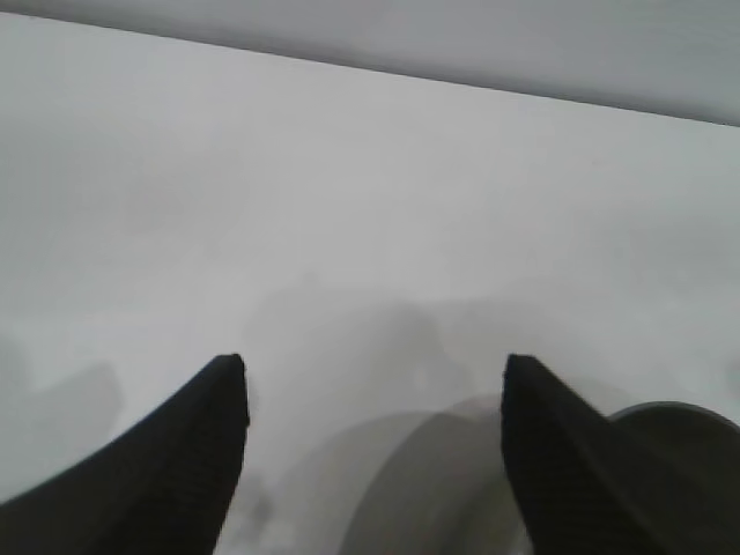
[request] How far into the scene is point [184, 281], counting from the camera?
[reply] 10.5 in.
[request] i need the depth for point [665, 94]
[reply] 20.3 in.
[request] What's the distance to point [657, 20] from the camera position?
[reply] 16.2 in.
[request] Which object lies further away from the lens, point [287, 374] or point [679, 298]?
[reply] Point [679, 298].
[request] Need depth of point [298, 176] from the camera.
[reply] 12.5 in.
